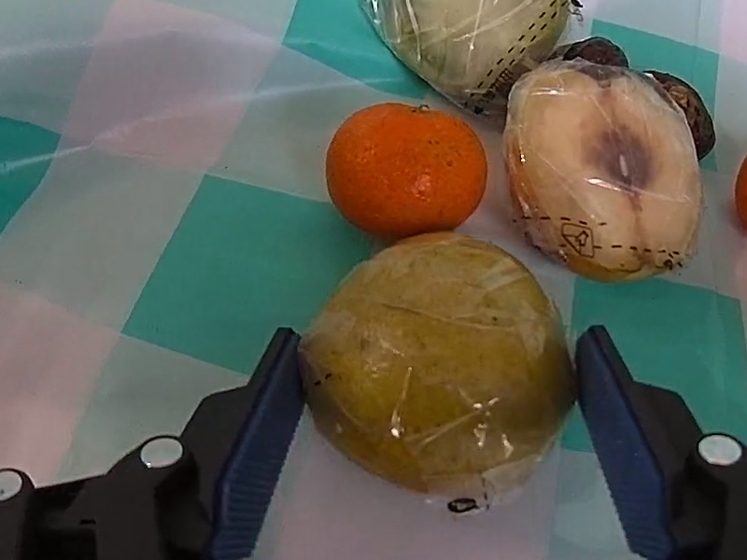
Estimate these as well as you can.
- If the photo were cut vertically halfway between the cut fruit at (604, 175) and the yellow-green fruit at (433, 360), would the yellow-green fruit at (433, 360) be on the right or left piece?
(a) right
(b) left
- b
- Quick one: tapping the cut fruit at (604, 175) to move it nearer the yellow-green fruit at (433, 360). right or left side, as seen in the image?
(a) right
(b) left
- a
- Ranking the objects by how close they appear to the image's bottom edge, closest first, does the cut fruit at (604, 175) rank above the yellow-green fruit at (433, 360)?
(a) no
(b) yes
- a
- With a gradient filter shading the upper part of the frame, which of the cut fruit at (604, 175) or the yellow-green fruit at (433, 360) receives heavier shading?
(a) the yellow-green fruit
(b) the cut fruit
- b
